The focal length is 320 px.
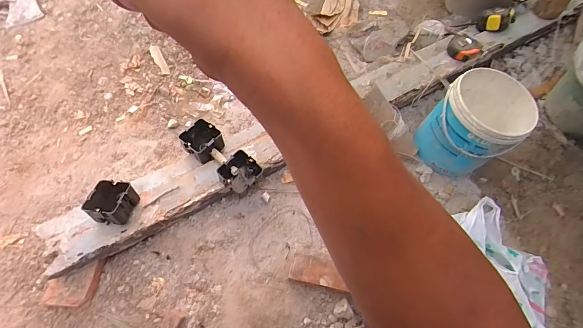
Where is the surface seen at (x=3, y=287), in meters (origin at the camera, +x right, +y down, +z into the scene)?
(-0.571, 0.244, 0.645)

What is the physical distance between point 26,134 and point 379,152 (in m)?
0.98

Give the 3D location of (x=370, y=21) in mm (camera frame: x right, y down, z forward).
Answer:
(239, -429, 981)

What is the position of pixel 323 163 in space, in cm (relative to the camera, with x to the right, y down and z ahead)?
(1.4, 0.0, 14.3)

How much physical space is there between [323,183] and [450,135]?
63.1 centimetres

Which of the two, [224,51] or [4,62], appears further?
[4,62]

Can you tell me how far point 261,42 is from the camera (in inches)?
4.44

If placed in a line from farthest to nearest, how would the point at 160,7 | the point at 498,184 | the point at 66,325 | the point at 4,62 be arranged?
the point at 4,62, the point at 498,184, the point at 66,325, the point at 160,7

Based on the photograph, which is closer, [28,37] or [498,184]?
[498,184]

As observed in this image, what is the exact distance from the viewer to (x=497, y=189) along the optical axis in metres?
0.79

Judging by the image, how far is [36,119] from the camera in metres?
0.84

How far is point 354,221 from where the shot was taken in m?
0.15

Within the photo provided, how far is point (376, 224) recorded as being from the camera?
0.494 feet

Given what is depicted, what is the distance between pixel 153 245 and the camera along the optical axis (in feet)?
2.21

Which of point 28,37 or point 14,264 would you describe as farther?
point 28,37

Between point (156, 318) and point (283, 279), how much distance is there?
25.1 cm

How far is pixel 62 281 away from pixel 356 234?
67.7 cm

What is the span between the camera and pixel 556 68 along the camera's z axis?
96.2 centimetres

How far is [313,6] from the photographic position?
40.73 inches

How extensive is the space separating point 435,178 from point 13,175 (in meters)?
1.00

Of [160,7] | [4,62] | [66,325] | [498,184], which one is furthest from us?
[4,62]

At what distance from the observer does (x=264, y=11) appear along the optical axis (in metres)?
0.11

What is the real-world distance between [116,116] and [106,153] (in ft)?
0.38
